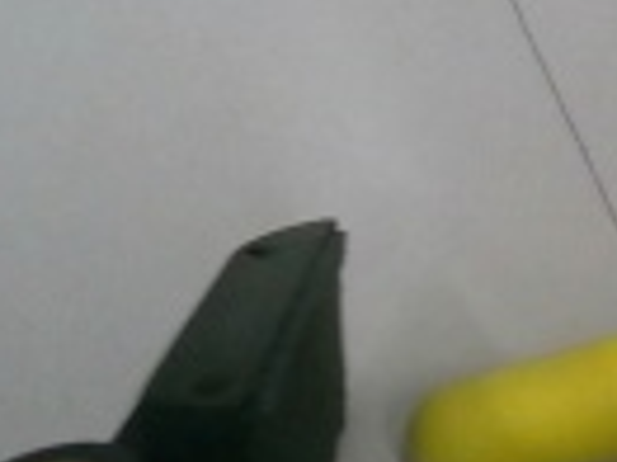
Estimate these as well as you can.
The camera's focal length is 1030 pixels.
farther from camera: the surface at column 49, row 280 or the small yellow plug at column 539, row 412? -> the surface at column 49, row 280
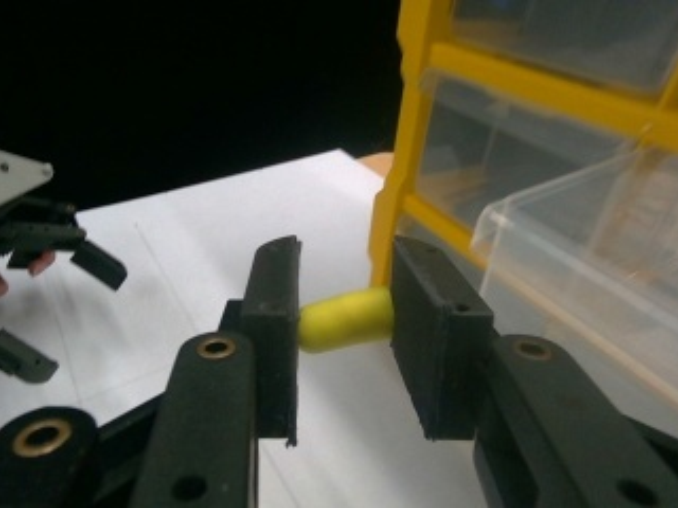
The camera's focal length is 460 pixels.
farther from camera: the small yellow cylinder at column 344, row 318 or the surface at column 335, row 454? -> the surface at column 335, row 454
